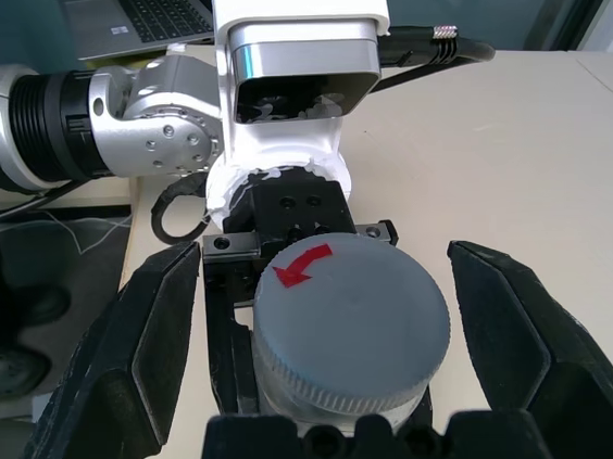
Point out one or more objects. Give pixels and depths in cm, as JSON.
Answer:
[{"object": "red arrow", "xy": [300, 265], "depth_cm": 11.9}]

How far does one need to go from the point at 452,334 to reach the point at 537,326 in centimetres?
24.4

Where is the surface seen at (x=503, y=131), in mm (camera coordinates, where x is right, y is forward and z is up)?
(235, 517, 117)

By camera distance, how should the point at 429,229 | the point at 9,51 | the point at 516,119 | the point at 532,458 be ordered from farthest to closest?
the point at 9,51
the point at 516,119
the point at 429,229
the point at 532,458

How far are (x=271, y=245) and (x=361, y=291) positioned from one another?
48 mm

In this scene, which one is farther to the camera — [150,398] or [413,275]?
[413,275]

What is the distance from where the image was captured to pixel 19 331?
3.447 feet

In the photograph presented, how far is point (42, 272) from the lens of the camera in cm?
118.0

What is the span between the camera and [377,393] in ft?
0.307

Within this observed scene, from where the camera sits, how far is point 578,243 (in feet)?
1.264

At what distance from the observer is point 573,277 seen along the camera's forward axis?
357 mm

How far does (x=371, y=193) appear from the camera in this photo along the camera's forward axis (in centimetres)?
41.8

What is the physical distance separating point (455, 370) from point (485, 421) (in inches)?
9.97

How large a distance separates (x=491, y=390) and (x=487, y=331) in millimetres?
13

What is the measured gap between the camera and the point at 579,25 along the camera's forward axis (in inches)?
55.32

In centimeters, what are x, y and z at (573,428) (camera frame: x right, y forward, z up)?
(4.7, 7.6, -3.5)

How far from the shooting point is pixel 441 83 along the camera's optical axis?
1.977ft

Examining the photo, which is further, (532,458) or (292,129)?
(292,129)
